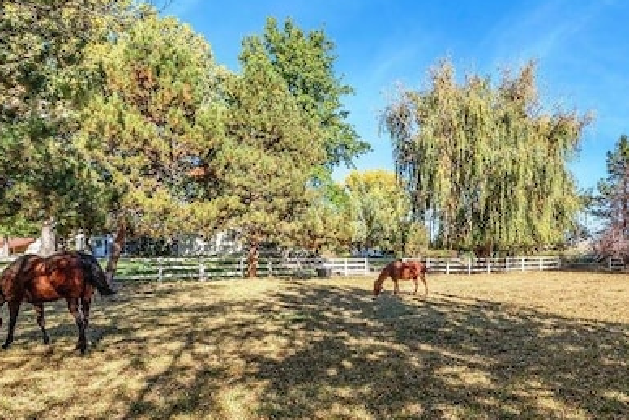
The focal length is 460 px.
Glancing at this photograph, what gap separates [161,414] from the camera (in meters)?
4.38

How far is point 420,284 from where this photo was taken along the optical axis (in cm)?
1821

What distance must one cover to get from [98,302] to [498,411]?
448 inches

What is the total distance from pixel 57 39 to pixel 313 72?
81.3 feet

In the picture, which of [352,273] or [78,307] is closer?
[78,307]

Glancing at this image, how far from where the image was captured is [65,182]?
8.64 m

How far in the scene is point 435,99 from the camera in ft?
80.1

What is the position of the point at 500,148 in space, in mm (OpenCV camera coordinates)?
(9743, -3237, 23149)

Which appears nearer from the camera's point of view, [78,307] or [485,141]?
[78,307]

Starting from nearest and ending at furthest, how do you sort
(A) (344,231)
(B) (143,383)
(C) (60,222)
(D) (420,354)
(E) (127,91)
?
(B) (143,383) → (D) (420,354) → (C) (60,222) → (E) (127,91) → (A) (344,231)

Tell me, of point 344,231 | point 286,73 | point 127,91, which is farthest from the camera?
point 286,73

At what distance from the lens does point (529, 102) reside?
2498cm

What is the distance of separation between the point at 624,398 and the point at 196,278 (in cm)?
1969

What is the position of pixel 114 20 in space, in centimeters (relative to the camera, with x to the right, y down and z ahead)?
(-177, -171, 476)

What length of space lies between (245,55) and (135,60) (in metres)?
13.1

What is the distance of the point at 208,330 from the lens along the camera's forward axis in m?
8.39

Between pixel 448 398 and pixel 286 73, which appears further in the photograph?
pixel 286 73

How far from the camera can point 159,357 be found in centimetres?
646

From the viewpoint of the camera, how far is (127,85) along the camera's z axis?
16046 millimetres

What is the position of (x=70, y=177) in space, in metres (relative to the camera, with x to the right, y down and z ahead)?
(-4.02, -0.50, 8.72)

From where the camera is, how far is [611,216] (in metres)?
30.1

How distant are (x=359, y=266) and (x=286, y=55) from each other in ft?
47.9

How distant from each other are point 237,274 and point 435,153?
11.7 meters
